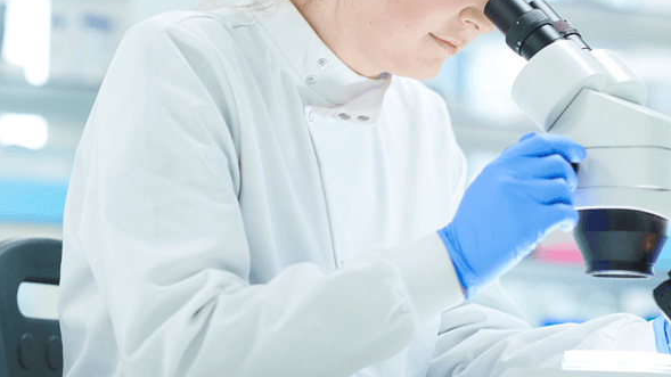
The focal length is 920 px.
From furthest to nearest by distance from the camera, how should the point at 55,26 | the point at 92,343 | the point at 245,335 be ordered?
the point at 55,26, the point at 92,343, the point at 245,335

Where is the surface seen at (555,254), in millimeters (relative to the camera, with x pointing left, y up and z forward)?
(-762, -229, 3303)

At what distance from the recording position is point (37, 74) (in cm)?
277

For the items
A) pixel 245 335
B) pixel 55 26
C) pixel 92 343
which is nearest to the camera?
pixel 245 335

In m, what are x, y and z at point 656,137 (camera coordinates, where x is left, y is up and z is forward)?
(-0.32, 0.05, 0.94)

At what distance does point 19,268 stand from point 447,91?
210cm

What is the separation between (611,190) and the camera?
3.15 feet

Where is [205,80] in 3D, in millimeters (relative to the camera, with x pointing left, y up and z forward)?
(169, 141, 1188)

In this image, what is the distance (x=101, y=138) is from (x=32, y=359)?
359mm

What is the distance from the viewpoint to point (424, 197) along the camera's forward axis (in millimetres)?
1572

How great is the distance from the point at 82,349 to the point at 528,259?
7.36 ft

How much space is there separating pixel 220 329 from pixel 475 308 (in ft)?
2.37

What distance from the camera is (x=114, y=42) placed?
2824 mm

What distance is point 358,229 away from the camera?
4.79 feet

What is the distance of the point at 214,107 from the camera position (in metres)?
1.14

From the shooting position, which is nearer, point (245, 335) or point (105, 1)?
point (245, 335)

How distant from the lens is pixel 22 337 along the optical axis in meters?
1.23

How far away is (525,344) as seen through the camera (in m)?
1.37

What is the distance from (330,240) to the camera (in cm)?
130

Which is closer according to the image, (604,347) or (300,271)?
(300,271)

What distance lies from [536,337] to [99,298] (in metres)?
0.62

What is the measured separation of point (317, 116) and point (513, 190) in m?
0.43

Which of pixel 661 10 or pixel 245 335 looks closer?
pixel 245 335
